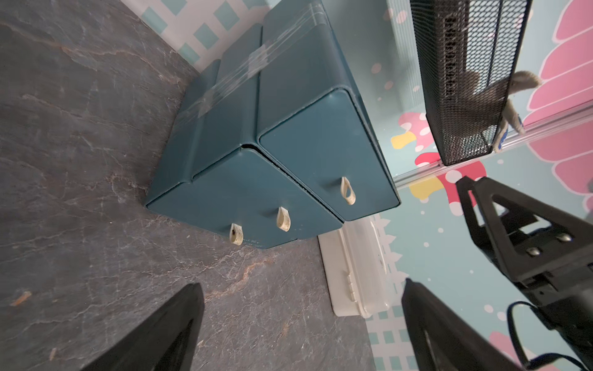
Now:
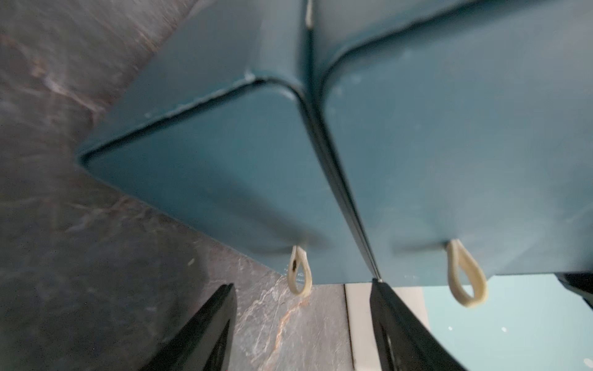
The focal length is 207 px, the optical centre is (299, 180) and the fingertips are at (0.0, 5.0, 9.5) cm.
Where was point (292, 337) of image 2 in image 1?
[257, 277]
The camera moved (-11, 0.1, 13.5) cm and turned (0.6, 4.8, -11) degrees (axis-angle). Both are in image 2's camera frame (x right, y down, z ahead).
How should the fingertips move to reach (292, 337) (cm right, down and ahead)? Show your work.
Same point in image 1: (257, 277)
Lens distortion: small
Corrected for the turn = (257, 277) rotated by (-0.6, -4.8, 11) degrees = (220, 270)
Disparity in x = 220 - 292 = -72 px
Pixels from centre = 220 - 299 = -79 px
Depth = (focal length * move right - pixels from centre * move ahead) / disparity = (207 * (-11) - (-79) * 13.5) / (-72) = (-2277 - (-1066.5)) / (-72) = -1210.5 / (-72) = 16.8 cm
Right of the camera ~ -0.6 cm
Down from the camera ~ 12.0 cm
From the fingertips = (right, down, depth) - fingertips = (-0.6, 12.0, 16.8) - (0.0, 5.0, 9.5) = (-0.6, 7.0, 7.3) cm
Would the fingertips close on that exact spot? no
